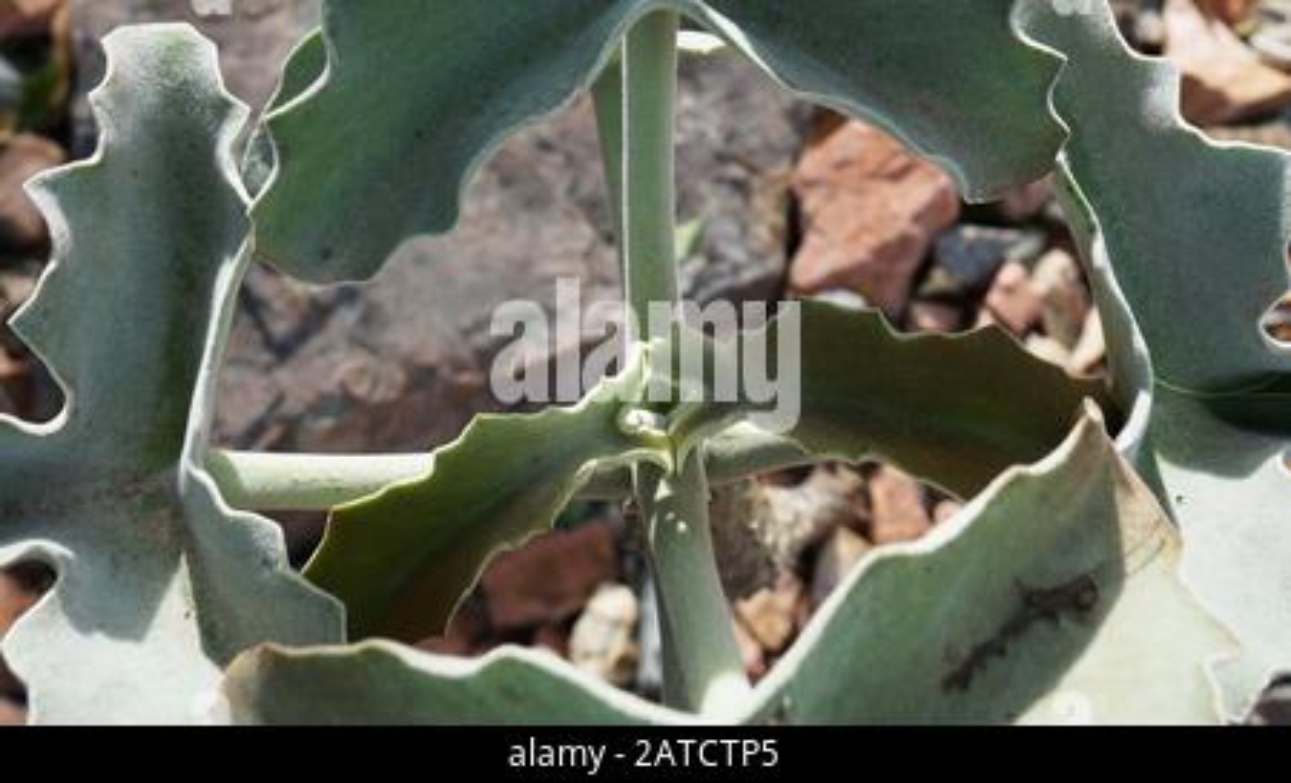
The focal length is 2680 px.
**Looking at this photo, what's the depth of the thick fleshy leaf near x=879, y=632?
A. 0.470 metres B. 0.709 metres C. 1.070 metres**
A

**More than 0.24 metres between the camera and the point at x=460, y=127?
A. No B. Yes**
B

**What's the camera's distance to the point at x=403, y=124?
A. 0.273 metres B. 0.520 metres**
B

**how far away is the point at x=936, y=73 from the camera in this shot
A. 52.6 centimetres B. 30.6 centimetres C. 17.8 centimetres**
A

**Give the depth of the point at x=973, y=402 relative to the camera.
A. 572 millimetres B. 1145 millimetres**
A

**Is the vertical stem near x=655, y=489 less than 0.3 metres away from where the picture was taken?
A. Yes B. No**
B

